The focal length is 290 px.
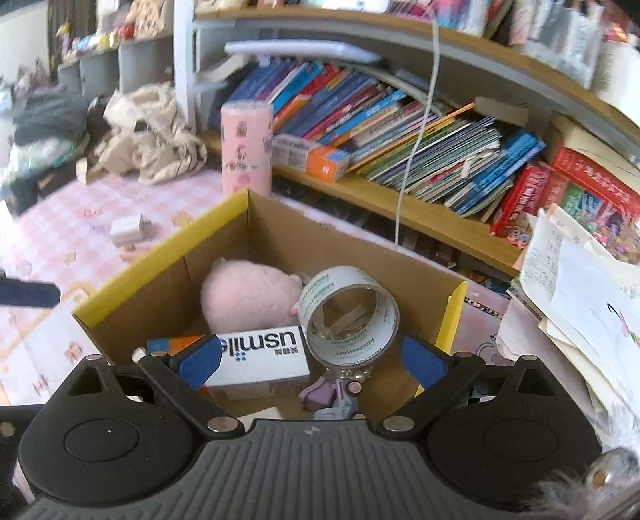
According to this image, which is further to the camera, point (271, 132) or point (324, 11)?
point (271, 132)

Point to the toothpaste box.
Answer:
(260,354)

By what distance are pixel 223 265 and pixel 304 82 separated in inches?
15.13

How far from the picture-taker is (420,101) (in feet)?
1.30

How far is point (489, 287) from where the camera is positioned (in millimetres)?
521

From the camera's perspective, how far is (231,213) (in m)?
0.30

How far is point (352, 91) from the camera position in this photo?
434 millimetres

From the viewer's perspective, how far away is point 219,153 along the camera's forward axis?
57.5cm

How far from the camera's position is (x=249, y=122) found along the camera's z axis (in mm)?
396

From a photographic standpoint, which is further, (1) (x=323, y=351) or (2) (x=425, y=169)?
(2) (x=425, y=169)

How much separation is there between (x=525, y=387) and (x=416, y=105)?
45.5cm

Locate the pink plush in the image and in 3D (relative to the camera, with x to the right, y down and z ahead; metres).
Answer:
[244, 296], at (-0.059, 0.027, 0.267)

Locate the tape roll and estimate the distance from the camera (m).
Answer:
(349,316), 0.313 m

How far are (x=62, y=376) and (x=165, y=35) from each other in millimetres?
702

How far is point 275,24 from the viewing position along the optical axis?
1.444 feet

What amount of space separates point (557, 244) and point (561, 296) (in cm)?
10.4

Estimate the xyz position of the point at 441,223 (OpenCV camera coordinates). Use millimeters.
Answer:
(214, -71, 448)

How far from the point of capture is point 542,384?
67 mm

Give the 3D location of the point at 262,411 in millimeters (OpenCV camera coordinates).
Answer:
(-43, 133, 251)

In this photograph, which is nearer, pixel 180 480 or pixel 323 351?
pixel 180 480
